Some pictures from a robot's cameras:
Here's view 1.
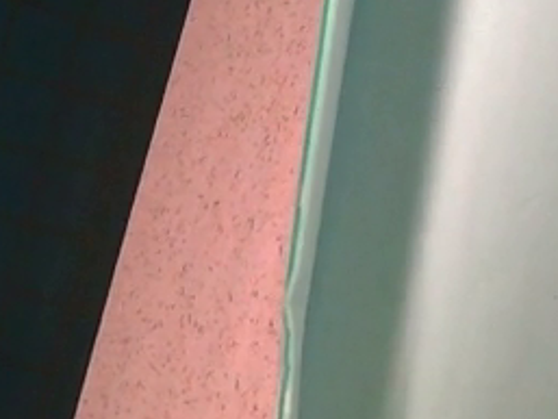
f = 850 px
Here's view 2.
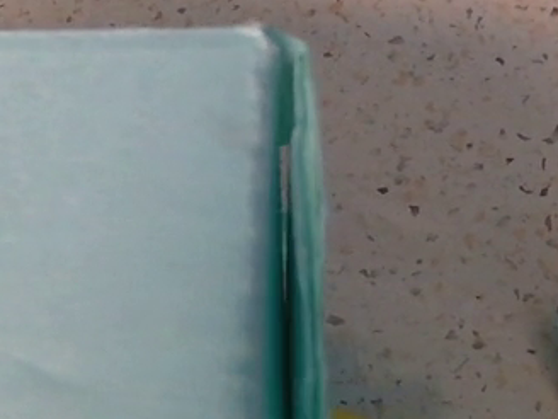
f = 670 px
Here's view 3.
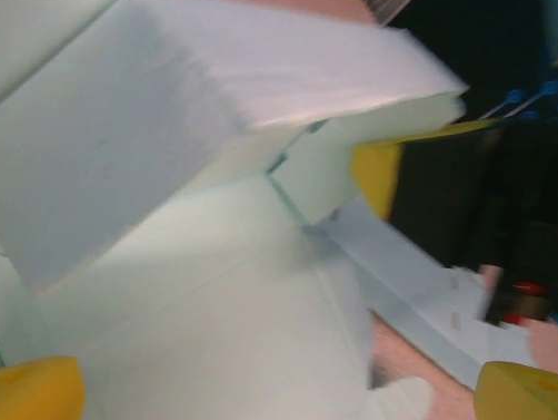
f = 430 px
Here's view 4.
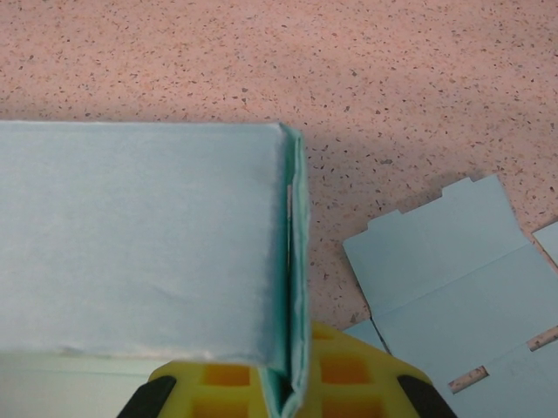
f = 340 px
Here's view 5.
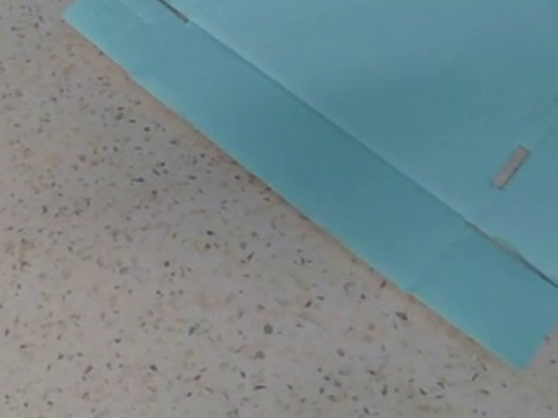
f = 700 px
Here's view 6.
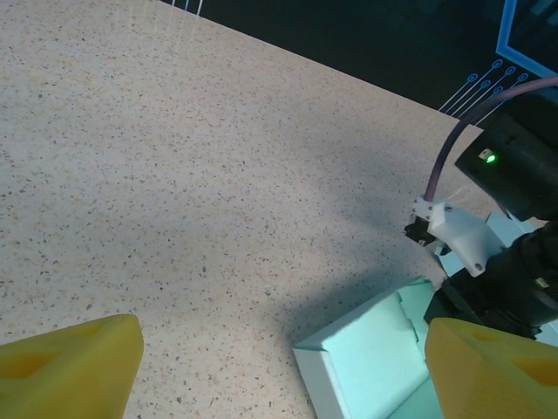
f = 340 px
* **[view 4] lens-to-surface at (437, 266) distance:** 18.2 centimeters.
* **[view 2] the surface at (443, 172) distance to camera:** 15.5 centimeters.
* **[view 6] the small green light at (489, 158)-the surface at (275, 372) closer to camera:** The small green light at (489, 158).
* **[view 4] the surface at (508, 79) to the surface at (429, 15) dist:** 7.9 centimeters.
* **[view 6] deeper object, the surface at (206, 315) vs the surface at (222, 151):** The surface at (222, 151).
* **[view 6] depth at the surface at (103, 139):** 33.3 centimeters.
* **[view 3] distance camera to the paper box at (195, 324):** 19.1 centimeters.
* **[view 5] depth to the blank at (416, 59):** 29.6 centimeters.
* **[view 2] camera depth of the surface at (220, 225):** 6.0 centimeters.
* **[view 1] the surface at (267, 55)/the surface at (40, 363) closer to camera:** The surface at (267, 55).
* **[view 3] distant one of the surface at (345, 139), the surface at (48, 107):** The surface at (345, 139).
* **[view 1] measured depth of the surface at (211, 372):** 33.4 centimeters.
